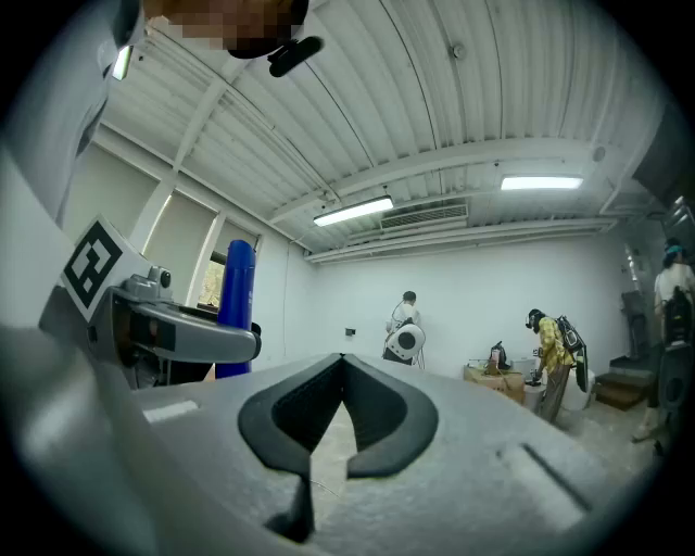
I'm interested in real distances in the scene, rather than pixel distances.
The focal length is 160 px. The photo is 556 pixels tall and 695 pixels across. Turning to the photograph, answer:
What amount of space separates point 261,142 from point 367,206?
1427 mm

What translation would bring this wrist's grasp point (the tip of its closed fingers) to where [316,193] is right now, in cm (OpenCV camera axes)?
(-32.0, -95.7, 164.2)

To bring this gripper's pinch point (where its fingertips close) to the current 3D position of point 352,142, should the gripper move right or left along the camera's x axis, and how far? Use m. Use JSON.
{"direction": "right", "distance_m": 0.079}

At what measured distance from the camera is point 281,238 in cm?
314.6

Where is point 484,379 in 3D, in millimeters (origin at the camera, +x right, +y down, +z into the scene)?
(1391, 1061, 1177)

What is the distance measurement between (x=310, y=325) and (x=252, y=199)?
2675mm

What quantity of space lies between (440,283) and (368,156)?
2.07 metres

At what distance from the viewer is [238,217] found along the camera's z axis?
7.716 feet

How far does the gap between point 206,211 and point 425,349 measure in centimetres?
399.7

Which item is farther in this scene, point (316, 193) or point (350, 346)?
point (350, 346)

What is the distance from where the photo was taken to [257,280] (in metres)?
2.65

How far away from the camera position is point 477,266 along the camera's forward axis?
84.47 inches

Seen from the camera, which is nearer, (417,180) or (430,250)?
(417,180)

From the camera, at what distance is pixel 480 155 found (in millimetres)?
1092

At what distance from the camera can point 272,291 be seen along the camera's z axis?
2.85 m

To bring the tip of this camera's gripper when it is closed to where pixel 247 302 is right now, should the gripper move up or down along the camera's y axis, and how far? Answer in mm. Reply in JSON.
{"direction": "up", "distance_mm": 25}

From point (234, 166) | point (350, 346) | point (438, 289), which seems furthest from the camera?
point (350, 346)

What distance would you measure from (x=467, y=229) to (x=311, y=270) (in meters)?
3.11

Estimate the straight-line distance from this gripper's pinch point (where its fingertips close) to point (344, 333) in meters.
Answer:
3.04

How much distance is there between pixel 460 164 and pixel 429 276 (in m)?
1.68

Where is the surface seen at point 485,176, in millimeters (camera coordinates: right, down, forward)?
(1655, -1142, 1418)

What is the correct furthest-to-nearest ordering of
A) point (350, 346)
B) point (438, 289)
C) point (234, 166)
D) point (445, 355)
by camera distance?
point (350, 346) > point (438, 289) > point (445, 355) > point (234, 166)

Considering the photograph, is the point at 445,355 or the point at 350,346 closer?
the point at 445,355

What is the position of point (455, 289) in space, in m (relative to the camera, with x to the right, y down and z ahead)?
(1.684, 0.246, 2.239)

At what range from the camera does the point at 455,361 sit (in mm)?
1941

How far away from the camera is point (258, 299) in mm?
2626

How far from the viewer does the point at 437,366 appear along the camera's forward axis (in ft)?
6.72
